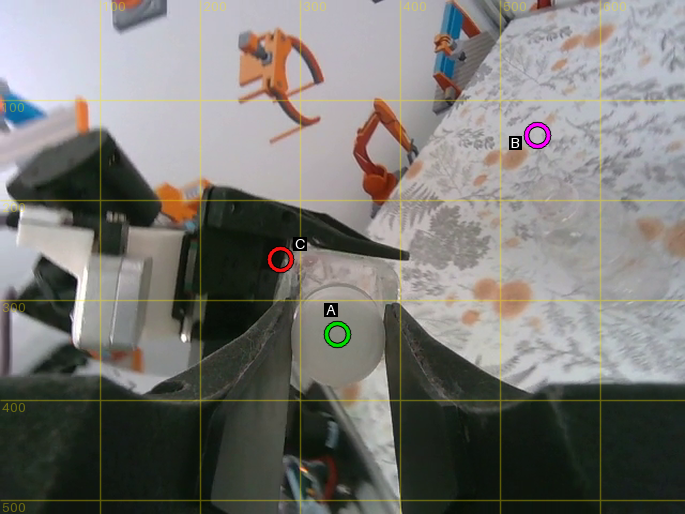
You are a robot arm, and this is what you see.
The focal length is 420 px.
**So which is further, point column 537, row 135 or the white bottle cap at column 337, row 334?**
Point column 537, row 135.

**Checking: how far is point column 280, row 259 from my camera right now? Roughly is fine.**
Roughly 28 centimeters.

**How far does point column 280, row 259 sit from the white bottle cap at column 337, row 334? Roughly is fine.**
Roughly 15 centimeters.

